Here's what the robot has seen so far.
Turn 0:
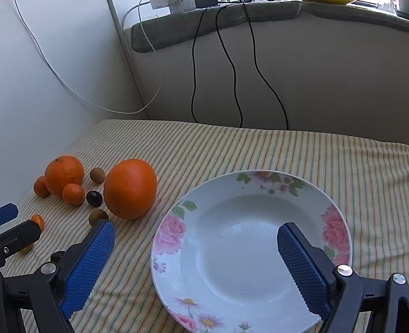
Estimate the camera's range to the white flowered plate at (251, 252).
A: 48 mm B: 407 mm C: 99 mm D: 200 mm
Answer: D
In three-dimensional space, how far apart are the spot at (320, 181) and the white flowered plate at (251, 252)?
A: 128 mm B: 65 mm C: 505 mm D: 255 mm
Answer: A
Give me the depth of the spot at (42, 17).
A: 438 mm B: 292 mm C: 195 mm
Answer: B
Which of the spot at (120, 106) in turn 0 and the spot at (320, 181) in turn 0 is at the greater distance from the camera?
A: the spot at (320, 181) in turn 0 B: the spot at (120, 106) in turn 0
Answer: B
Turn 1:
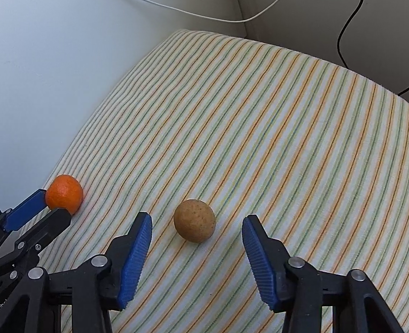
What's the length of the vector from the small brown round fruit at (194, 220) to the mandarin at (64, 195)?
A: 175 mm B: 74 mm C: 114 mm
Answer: C
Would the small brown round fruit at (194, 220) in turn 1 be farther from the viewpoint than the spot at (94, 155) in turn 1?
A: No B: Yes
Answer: A
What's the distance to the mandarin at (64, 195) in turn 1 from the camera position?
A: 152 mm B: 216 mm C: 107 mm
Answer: A
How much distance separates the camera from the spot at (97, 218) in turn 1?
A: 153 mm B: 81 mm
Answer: A
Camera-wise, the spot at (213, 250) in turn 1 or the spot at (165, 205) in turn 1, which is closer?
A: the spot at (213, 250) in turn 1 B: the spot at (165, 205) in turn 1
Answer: A
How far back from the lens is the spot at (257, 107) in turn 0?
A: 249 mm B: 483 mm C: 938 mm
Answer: B
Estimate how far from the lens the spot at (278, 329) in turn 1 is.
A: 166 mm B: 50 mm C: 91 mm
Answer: C
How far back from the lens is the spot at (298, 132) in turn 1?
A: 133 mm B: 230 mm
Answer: A
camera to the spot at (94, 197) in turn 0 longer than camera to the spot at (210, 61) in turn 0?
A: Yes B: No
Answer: B
